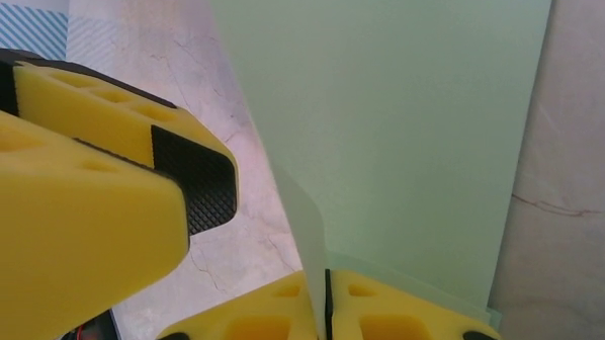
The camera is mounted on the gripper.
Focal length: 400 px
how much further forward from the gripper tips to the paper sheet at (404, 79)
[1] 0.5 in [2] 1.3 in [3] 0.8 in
2
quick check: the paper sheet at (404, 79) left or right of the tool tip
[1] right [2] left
1
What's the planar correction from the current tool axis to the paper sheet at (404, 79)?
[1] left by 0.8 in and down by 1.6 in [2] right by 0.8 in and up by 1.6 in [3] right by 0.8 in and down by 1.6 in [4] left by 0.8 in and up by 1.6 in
2
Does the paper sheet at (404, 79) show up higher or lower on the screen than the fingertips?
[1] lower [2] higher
2
